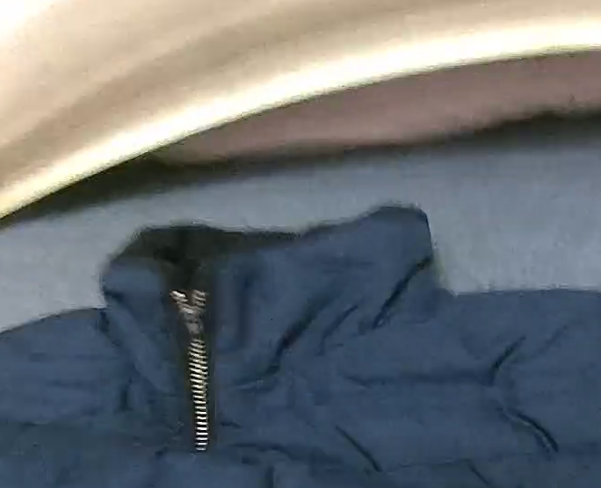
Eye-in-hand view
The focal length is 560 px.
The spot at pixel column 499, row 393 lies at roughly 0.190 metres from the camera.
From the lens, the navy puffer jacket seen at column 352, row 428 is about 0.194 metres away.
The spot at pixel column 72, row 314 is at a depth of 0.300 metres.
Behind the spot at pixel column 40, row 419, at a greater camera distance, sits the spot at pixel column 169, row 144, by 0.244 metres.
Comparing how far the spot at pixel column 11, row 256 and the spot at pixel column 266, row 251 are from the camera, the nearer is the spot at pixel column 266, row 251.
The actual distance between the navy puffer jacket seen at column 352, row 428 and the spot at pixel column 209, row 189 is close to 0.283 metres.
